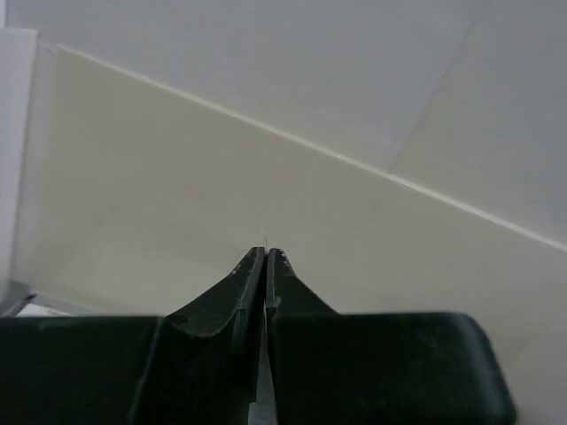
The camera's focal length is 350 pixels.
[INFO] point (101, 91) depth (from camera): 59.9 centimeters.
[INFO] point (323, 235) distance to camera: 73.1 centimeters.
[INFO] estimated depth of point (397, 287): 79.7 centimeters.
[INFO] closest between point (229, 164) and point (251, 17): Point (251, 17).
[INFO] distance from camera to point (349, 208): 70.3 centimeters.
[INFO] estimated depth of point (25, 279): 77.9 centimeters.
